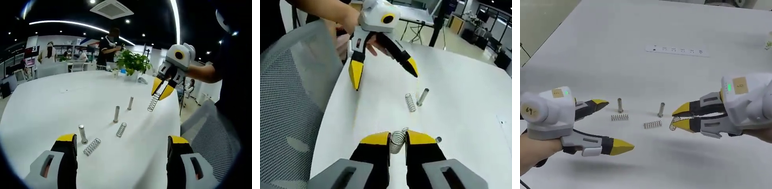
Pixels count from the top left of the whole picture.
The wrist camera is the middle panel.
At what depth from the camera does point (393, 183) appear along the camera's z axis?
0.593 ft

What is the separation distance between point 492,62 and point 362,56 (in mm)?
4605

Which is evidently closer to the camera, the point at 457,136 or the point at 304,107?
the point at 304,107

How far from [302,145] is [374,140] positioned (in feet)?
0.68

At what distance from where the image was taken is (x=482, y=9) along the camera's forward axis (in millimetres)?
3131

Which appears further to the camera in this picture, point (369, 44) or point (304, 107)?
point (369, 44)

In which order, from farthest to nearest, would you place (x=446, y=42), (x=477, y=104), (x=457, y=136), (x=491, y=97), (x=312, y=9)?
(x=446, y=42), (x=491, y=97), (x=477, y=104), (x=457, y=136), (x=312, y=9)

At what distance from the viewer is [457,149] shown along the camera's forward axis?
0.24 metres

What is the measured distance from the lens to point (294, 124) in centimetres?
18.9

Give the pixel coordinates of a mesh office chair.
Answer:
(275, 133)

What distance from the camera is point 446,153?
229mm

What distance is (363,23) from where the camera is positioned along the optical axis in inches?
7.99

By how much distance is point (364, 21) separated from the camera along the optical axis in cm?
20.0

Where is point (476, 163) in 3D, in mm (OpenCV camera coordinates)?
(223, 187, 206)

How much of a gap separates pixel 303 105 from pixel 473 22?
5554mm

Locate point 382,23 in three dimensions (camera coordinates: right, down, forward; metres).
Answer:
(-0.008, -0.138, 0.208)

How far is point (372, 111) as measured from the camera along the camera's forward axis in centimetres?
28.4

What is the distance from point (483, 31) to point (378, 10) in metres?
5.47
